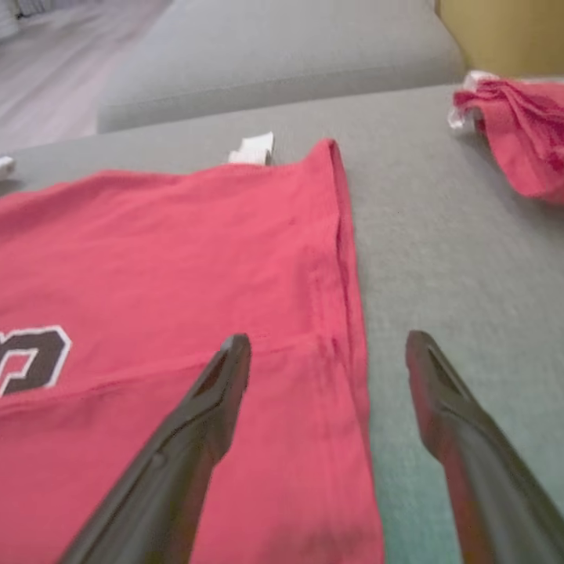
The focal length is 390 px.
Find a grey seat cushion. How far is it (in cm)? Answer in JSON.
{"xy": [231, 56], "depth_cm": 53.4}
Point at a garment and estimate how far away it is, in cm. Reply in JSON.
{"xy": [26, 326], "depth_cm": 20.0}
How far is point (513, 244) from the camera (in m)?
0.205
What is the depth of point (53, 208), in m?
0.250
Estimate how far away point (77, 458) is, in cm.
15.8
